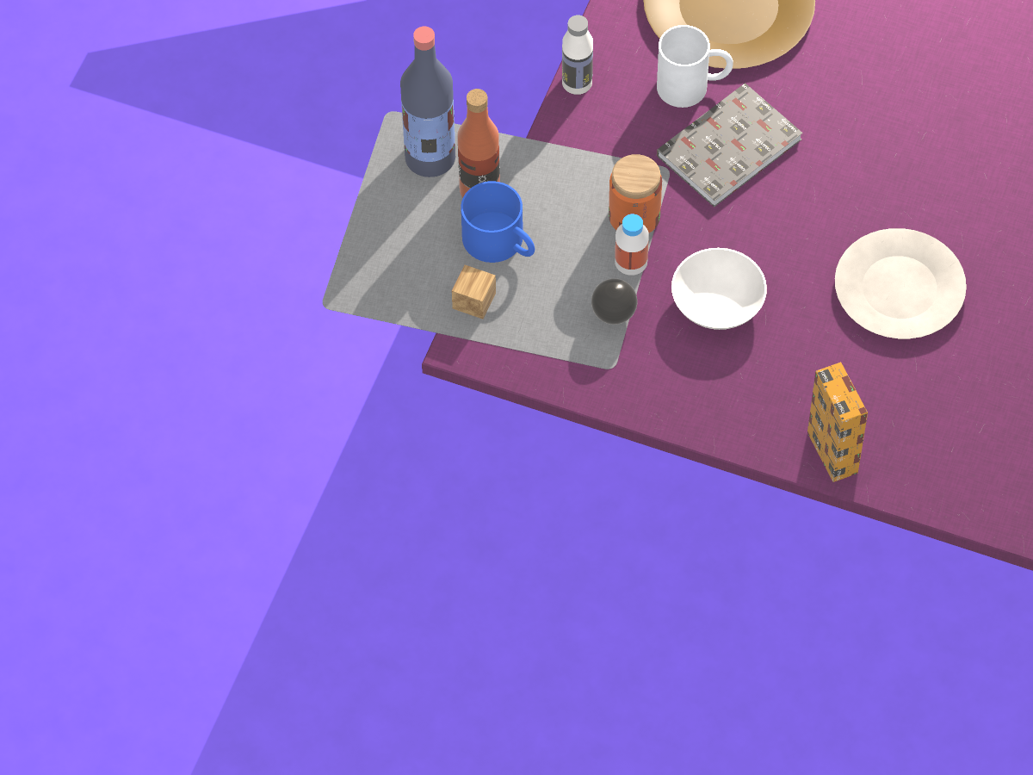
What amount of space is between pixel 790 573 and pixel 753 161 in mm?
928

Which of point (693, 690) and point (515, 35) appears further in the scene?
point (515, 35)

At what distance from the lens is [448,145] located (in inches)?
194.95

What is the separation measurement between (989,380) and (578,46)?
2.577 ft

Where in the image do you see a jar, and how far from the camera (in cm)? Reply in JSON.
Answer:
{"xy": [635, 191], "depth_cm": 484.5}

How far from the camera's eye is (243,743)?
18.011 feet

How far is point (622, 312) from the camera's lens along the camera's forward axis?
4.82 metres

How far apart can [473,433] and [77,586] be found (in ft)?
2.38

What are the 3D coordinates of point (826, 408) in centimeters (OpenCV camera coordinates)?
(42.8, 2.9, 463.2)

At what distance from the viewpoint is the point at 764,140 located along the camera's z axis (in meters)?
5.01

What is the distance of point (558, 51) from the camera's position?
620.5 centimetres

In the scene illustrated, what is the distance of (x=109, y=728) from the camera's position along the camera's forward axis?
5505 millimetres

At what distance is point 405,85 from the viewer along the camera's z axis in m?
4.84

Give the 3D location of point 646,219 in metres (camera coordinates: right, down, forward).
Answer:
(0.190, -0.246, 4.901)

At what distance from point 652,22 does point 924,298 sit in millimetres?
626

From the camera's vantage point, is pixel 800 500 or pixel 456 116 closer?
pixel 800 500

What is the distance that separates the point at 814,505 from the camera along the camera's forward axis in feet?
18.73

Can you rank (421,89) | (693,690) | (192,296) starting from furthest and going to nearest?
(192,296) → (693,690) → (421,89)
